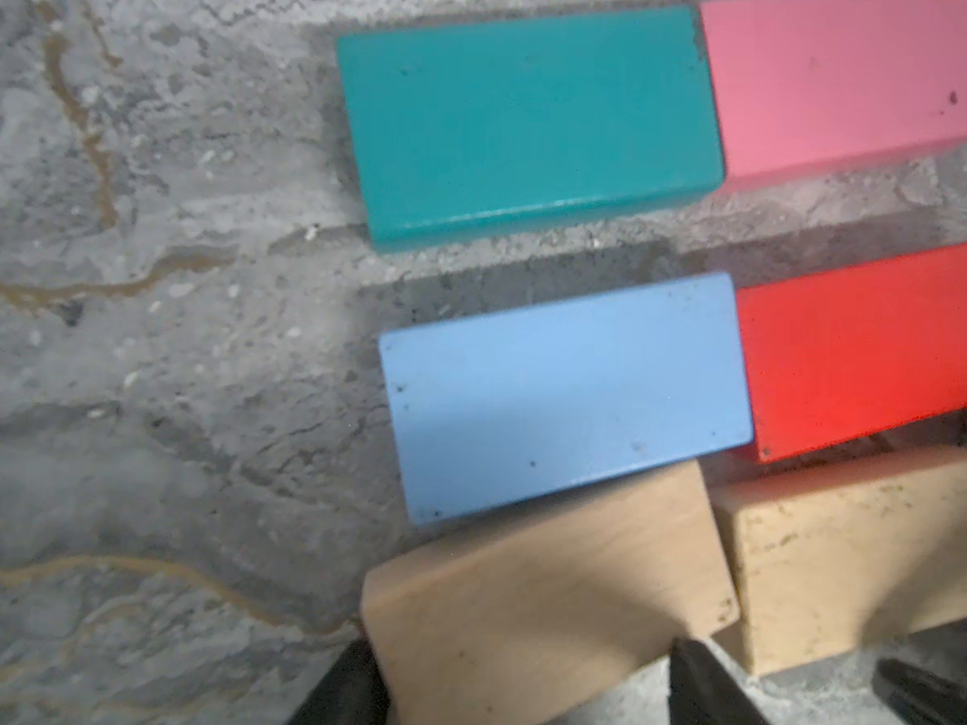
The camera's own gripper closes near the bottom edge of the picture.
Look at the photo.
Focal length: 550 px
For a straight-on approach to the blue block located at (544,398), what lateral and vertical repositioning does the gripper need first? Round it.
0.00 metres right, 0.04 metres up.
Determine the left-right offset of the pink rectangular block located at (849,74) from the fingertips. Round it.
0.06 metres right.
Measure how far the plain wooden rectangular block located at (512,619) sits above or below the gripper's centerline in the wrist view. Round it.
0.02 metres up.
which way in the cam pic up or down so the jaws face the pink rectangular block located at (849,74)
Up.
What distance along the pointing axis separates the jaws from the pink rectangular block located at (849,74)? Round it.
0.05 metres.
